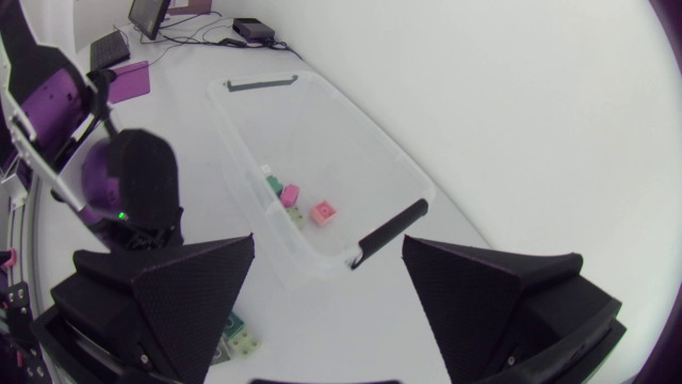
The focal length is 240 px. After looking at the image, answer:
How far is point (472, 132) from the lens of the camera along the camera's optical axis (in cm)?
48.6

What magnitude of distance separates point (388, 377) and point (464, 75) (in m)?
0.600

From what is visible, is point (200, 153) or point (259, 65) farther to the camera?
point (259, 65)

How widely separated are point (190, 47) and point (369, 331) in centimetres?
100.8

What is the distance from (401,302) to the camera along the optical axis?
349mm

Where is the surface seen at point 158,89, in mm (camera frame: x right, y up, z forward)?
(-467, 245, 499)

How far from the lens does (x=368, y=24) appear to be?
23.43 inches

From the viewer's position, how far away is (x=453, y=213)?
1.757ft

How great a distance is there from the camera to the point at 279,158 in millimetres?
472

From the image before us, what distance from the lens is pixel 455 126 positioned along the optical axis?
0.516m

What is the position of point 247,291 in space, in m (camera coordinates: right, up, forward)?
(-0.114, -0.152, 0.292)

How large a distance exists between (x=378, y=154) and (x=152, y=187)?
0.267 meters

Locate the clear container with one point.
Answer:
(320, 139)

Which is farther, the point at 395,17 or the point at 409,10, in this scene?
the point at 395,17

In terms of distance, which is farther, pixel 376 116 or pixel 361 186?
pixel 376 116

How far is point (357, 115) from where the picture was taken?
333mm

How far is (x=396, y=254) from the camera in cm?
41.0
